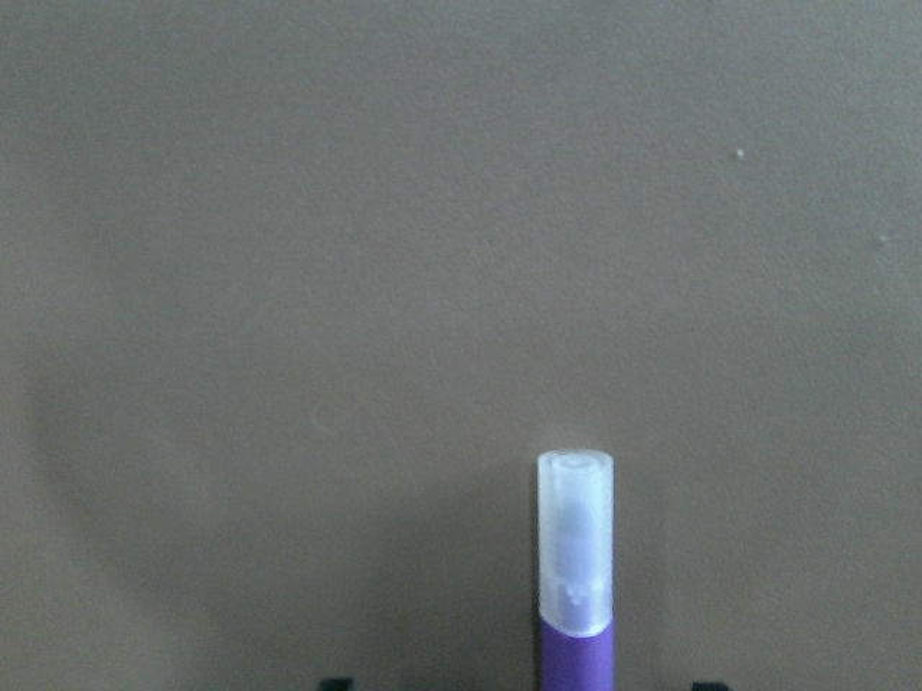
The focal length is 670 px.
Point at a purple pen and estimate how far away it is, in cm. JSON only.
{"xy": [574, 475], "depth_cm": 13.7}
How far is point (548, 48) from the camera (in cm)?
13.4
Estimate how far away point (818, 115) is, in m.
0.135
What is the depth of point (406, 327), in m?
0.142
